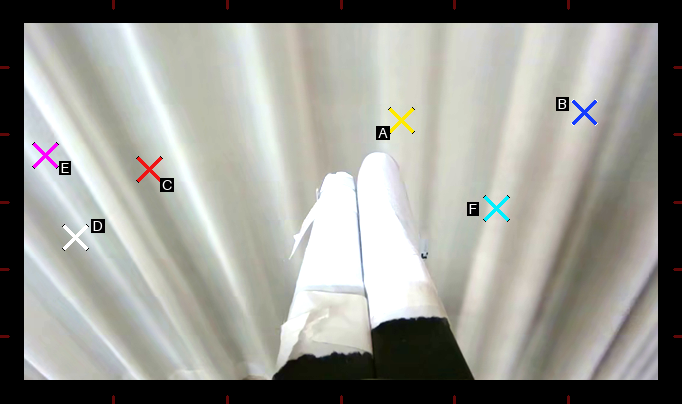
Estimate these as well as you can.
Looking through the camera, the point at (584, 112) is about 0.408 m away.
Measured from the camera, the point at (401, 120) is 0.515 m away.
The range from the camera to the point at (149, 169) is 0.654 m.
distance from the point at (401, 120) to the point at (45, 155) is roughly 0.594 m
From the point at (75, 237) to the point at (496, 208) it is 0.787 m.
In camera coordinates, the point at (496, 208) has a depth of 0.542 m.
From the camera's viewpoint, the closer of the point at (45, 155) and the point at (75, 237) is the point at (45, 155).
